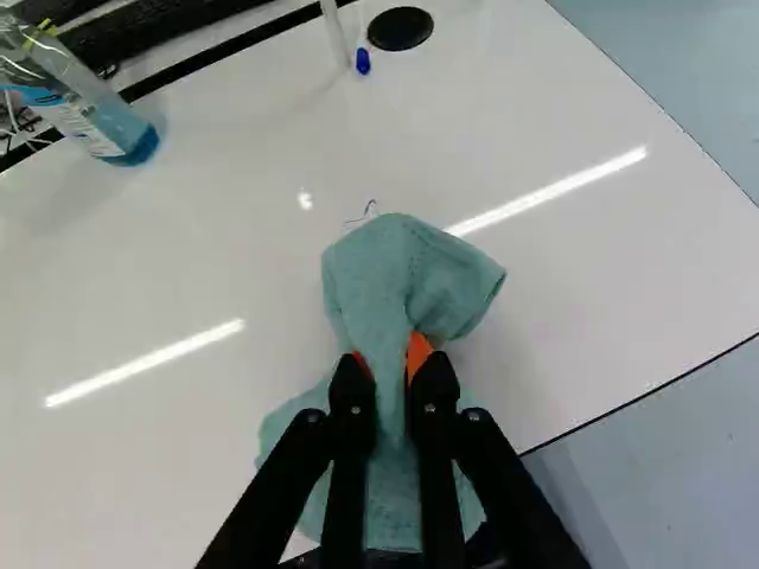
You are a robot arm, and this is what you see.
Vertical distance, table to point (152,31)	25 millimetres
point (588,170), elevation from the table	0 millimetres
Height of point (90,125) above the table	63 millimetres
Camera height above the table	256 millimetres
